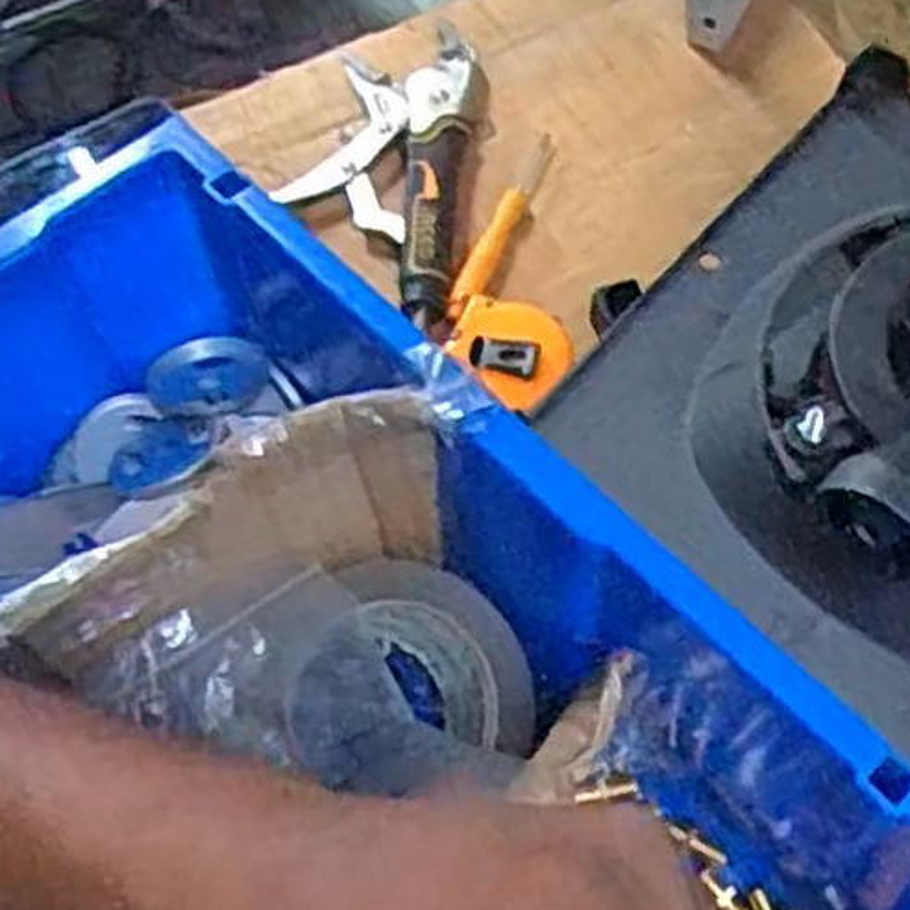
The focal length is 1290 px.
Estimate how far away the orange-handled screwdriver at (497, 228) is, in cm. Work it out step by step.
Opposite edges: (548, 134), (455, 321)
Physical span across the line of sight ≈ 11.3 cm
Span in pixels = √((548 - 455)² + (321 - 134)²) = 209 px
Depth = focal length × physical span / span in pixels = 1290 × 11.3 / 209 = 69.7 cm
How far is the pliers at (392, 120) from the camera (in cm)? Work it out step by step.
Opposite edges: (455, 34), (406, 315)
Physical span across the line of sight ≈ 15.7 cm
Span in pixels = √((455 - 406)² + (315 - 34)²) = 285 px
Depth = focal length × physical span / span in pixels = 1290 × 15.7 / 285 = 71.1 cm
